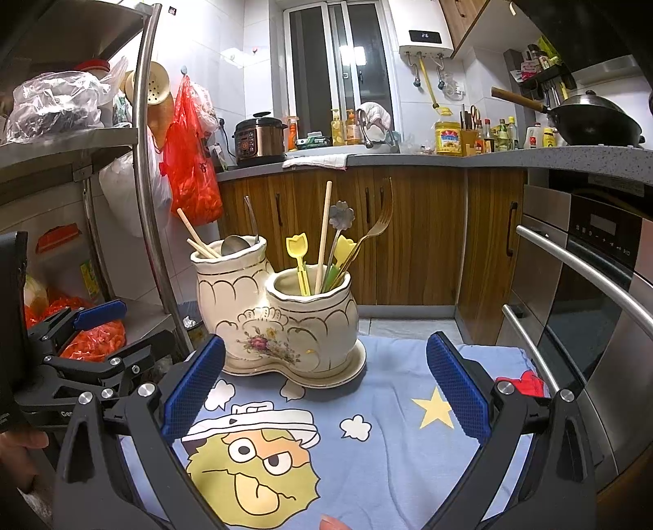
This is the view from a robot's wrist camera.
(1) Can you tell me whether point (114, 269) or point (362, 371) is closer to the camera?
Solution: point (362, 371)
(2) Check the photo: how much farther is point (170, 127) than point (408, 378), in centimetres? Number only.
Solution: 37.9
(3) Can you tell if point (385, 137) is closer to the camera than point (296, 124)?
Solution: yes
